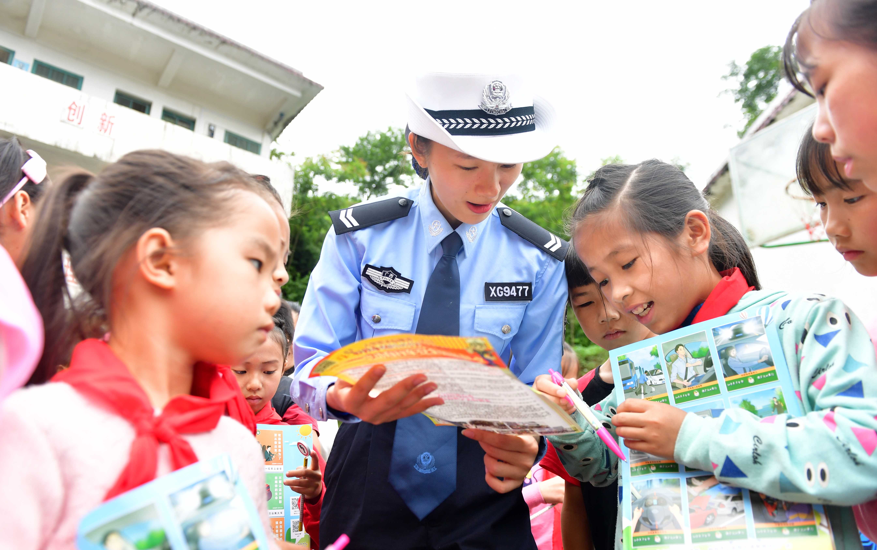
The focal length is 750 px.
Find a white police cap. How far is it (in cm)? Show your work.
Pixel: (481, 115)
Edges: (408, 97), (550, 131)
Size in the image = sqrt((550 - 408)**2 + (131 - 97)**2) = 146 px
Real size ~ 26.9 cm
Depth = focal length * real size / size in the image = 750 * 26.9 / 146 = 138.2 cm
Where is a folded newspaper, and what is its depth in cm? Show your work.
Pixel: (455, 382)
Edges: (331, 353), (576, 424)
Size in the image = sqrt((576 - 331)**2 + (424 - 353)**2) = 255 px
Real size ~ 34.0 cm
Depth = focal length * real size / size in the image = 750 * 34.0 / 255 = 100.0 cm
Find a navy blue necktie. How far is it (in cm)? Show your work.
Pixel: (418, 432)
Edges: (418, 518), (450, 234)
Size in the image = sqrt((450 - 418)**2 + (518 - 234)**2) = 286 px
Real size ~ 50.3 cm
Depth = focal length * real size / size in the image = 750 * 50.3 / 286 = 131.9 cm
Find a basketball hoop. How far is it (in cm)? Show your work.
Pixel: (803, 216)
Edges: (795, 177), (808, 243)
Size in the image = sqrt((808 - 795)**2 + (243 - 177)**2) = 67 px
Real size ~ 42.0 cm
Depth = focal length * real size / size in the image = 750 * 42.0 / 67 = 470.1 cm
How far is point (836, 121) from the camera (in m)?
1.005
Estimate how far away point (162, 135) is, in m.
6.389
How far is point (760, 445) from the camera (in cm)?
101.1
